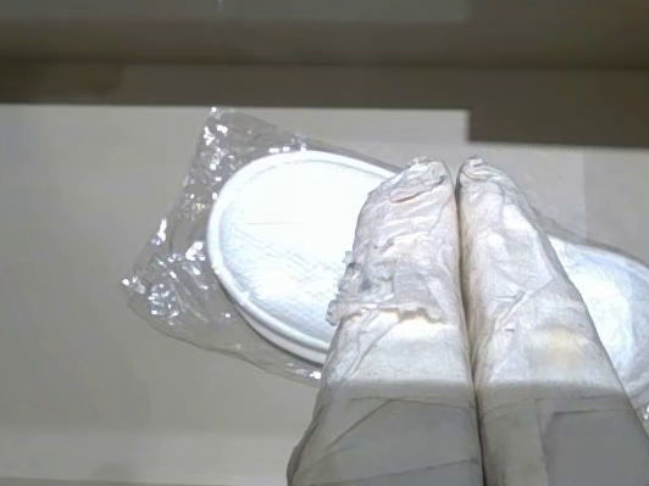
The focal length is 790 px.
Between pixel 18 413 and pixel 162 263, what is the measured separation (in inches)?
4.87

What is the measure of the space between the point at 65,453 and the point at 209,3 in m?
0.278

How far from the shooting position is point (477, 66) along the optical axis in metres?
0.508

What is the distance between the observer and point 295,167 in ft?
1.564

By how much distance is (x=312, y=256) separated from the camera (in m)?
0.456

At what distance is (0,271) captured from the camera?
1.687 feet

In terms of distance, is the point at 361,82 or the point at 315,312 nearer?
the point at 315,312

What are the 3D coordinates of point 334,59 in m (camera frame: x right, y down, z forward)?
(0.009, -0.121, 0.516)

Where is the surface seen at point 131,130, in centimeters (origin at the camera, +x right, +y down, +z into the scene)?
(-12.6, -7.4, 53.1)

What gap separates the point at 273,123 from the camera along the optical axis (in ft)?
1.716

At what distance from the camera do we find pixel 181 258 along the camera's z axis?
49.8cm

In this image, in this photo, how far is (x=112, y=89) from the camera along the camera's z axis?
0.539 m

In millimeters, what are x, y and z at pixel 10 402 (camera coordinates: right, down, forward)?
(-189, 97, 492)

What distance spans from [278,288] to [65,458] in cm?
16.5

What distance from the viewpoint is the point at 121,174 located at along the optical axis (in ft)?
1.718

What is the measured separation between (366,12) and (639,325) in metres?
0.234

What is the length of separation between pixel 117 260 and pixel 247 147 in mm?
108

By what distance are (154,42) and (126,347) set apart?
192mm

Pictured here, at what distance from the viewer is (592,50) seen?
0.476 m
